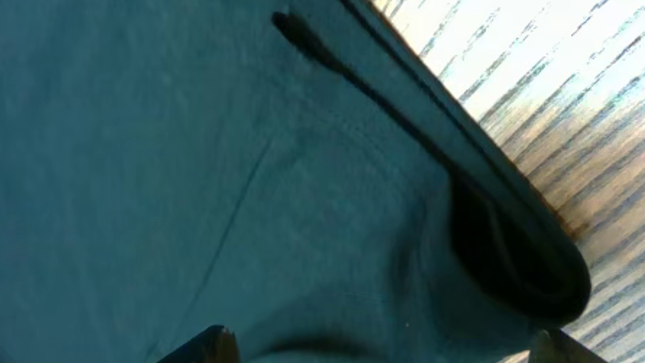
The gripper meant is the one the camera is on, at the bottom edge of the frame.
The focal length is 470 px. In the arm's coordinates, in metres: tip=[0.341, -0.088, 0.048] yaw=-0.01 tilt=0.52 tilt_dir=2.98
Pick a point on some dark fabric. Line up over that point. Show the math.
Dark fabric: pixel (207, 162)
Spot straight below the gripper: (474, 241)
Error right in the picture ≈ -0.119 m
Error up in the picture ≈ 0.004 m
Picture right, in the arm's axes = (cos(yaw), sin(yaw)) = (cos(-0.01), sin(-0.01)) = (1.000, -0.010)
Picture up, in the arm's axes = (-sin(yaw), cos(yaw)) = (0.010, 1.000)
Move = error right * picture right + error up * picture up = -0.119 * (1.000, -0.010) + 0.004 * (0.010, 1.000) = (-0.119, 0.005) m
Goal = tip + move = (0.341, -0.088) + (-0.119, 0.005) = (0.222, -0.083) m
Length of the move = sqrt((-0.119)^2 + 0.005^2) = 0.119 m
Lined up before moving (within 0.02 m)? 0.119 >= 0.02, so no
